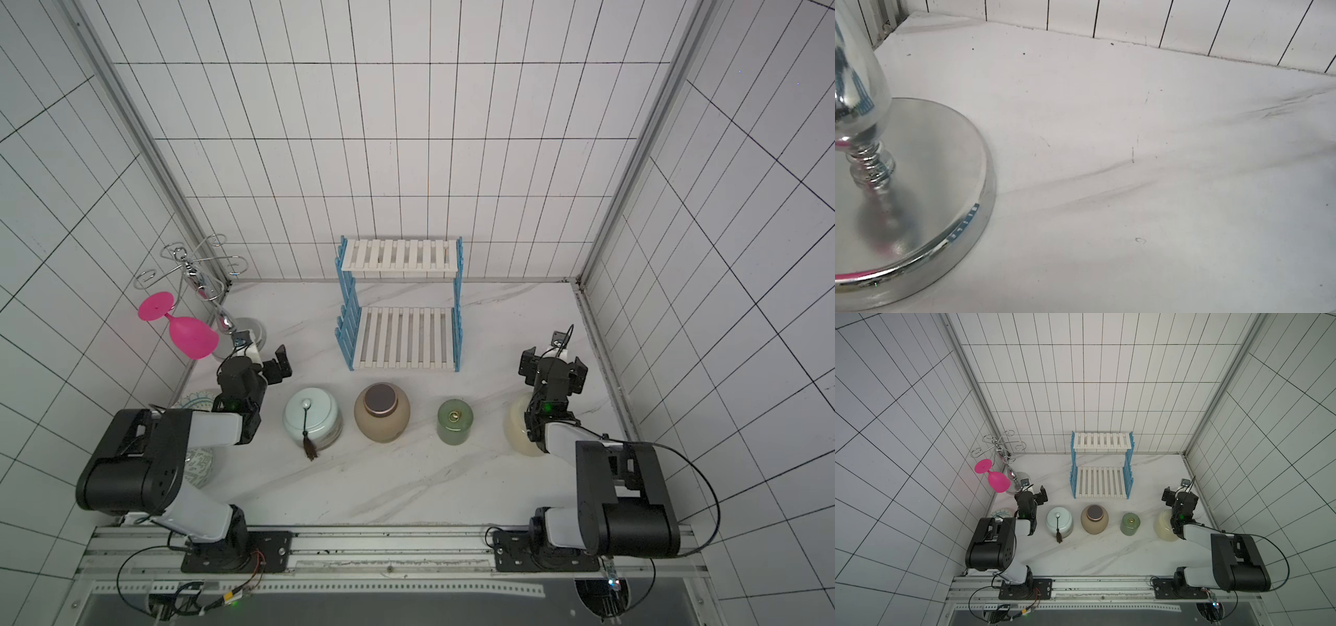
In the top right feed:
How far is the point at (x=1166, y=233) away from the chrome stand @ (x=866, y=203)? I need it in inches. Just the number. 7.2
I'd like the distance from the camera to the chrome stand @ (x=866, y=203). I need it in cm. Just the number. 19.4
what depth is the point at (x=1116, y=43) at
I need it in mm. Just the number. 379
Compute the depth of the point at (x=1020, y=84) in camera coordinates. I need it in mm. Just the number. 314
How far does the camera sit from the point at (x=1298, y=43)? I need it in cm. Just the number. 38.8
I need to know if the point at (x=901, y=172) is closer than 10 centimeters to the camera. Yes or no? No.
